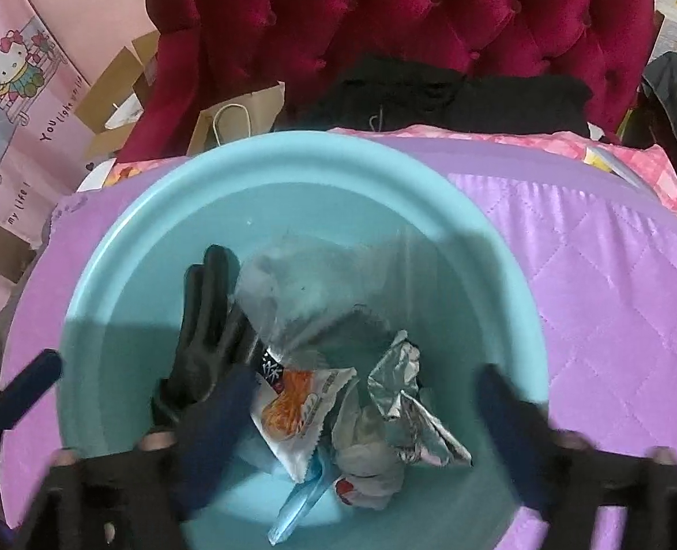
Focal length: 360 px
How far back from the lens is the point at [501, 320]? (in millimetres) Approximately 140 millimetres.
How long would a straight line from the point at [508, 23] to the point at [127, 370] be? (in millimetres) Approximately 859 millimetres.
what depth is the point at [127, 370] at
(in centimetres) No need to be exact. Approximately 21 centimetres.
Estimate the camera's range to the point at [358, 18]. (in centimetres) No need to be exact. Approximately 62 centimetres.
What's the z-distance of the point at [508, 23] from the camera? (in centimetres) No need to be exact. Approximately 55 centimetres.
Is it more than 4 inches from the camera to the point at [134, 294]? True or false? True.
